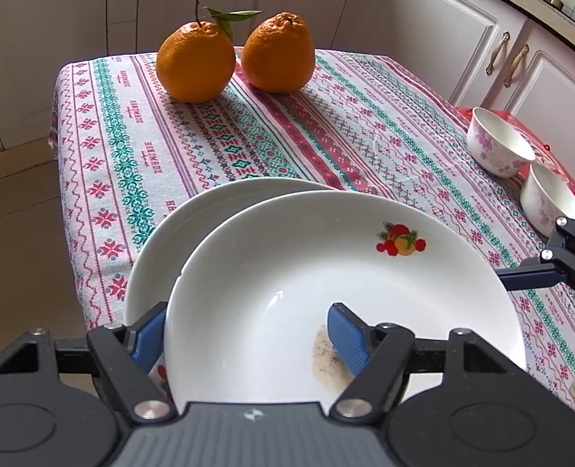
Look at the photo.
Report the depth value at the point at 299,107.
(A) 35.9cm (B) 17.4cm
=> A
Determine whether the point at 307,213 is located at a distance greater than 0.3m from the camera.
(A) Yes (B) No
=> B
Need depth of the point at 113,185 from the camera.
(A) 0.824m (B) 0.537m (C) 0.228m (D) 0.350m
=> C
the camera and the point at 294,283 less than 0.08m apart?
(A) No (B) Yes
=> A
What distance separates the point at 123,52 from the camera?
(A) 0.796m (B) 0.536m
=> A
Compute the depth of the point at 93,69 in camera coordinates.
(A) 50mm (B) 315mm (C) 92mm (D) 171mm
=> B
